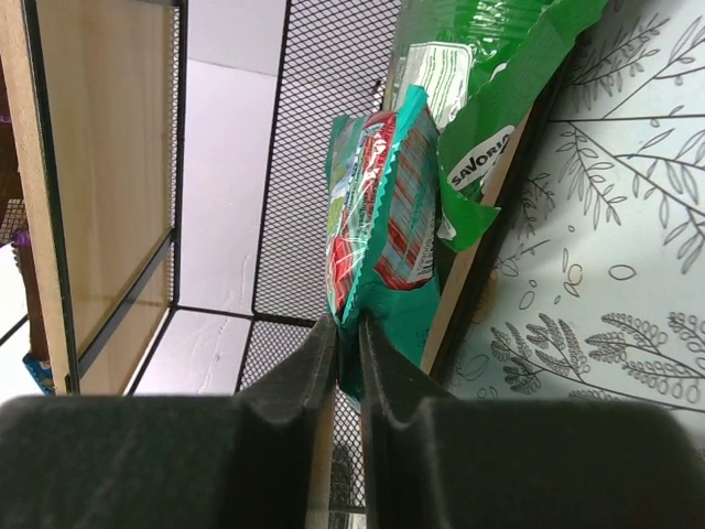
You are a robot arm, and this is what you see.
Depth estimate for the spot at pixel [205, 165], please. Use cm. Roughly is fine. Spell it out.
forty-eight centimetres
Compute the depth of the spot at pixel [401, 276] in camera coordinates. Use cm. Roughly is fine. Spell it out.
thirteen centimetres
Given the spot at pixel [572, 215] and the spot at pixel [18, 262], return the one farther from the camera.
the spot at pixel [18, 262]
How far is the spot at pixel [198, 43] from where the picture was taken in cm? Roughly is fine. Spell it out.
forty-six centimetres
